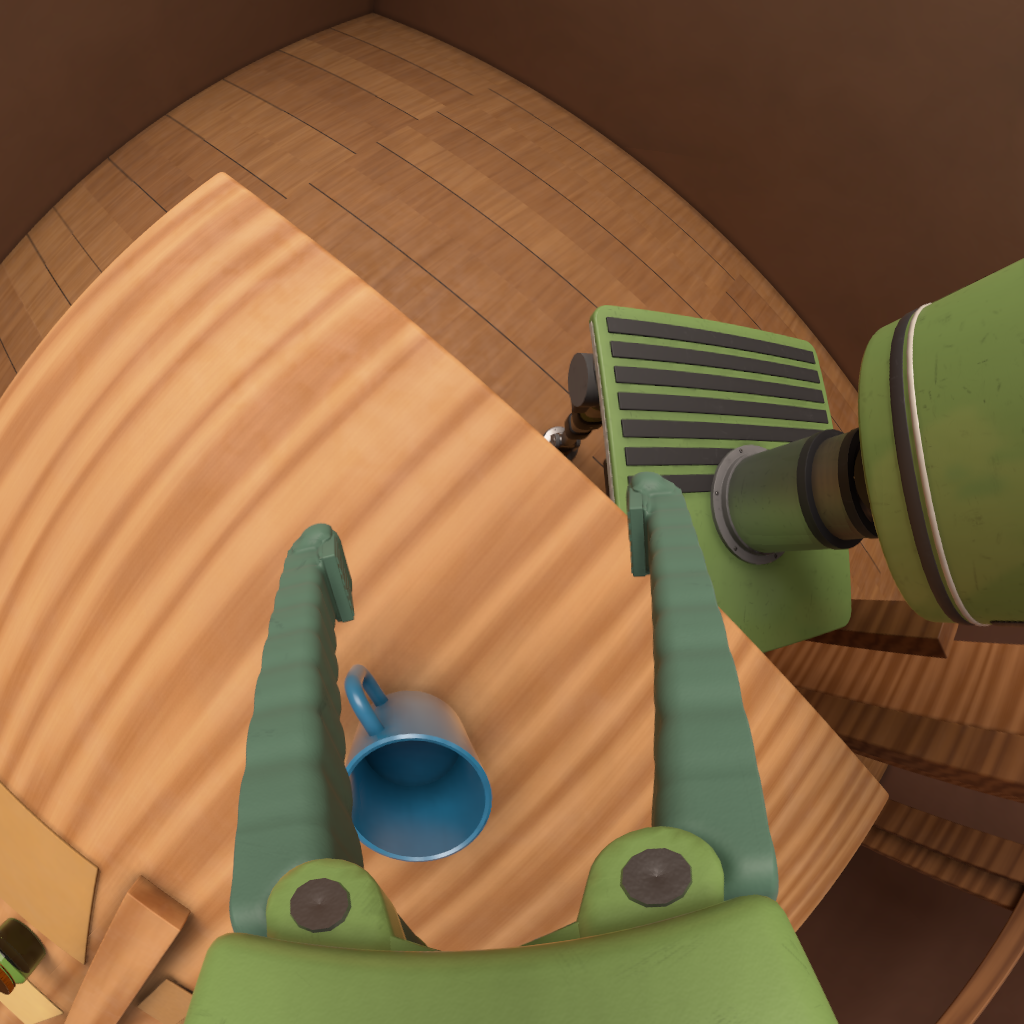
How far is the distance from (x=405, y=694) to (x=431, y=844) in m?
0.113

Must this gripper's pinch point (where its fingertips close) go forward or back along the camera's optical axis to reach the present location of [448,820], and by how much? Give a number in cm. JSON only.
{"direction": "forward", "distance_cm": 3.4}

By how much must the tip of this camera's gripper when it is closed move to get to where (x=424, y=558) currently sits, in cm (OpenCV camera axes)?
(-5.3, 2.4, 12.0)

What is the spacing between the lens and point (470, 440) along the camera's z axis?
0.371m

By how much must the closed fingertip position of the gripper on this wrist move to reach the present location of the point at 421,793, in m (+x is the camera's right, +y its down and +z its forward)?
(-0.056, 0.204, 0.080)

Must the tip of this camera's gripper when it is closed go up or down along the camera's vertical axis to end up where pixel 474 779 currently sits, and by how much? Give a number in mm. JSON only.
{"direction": "down", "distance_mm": 165}

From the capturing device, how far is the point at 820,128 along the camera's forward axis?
847 millimetres

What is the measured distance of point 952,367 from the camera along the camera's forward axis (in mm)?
242

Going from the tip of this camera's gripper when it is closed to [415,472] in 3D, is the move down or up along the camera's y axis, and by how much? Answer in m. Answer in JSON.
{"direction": "up", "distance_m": 0.042}

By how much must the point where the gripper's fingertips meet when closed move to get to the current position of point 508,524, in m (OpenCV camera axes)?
(0.011, -0.002, 0.138)

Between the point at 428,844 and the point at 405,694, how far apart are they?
11.3 cm

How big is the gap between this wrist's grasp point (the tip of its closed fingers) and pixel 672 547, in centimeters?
10.4

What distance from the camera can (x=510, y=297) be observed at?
1.210m

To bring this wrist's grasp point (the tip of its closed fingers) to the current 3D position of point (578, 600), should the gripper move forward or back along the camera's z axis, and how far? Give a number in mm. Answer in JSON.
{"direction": "forward", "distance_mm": 144}

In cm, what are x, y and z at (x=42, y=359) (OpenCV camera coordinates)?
(-46.1, -15.0, 28.1)

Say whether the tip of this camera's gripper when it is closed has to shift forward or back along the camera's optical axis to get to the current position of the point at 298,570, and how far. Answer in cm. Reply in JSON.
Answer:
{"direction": "back", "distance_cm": 5.2}

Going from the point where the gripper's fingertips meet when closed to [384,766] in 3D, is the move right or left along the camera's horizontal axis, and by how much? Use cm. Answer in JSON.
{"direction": "left", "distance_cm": 8.6}

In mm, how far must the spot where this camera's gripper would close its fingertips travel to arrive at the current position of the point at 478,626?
146

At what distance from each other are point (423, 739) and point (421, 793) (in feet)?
0.388

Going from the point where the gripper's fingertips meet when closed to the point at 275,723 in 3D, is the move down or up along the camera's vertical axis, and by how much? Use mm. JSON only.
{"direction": "down", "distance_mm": 36}
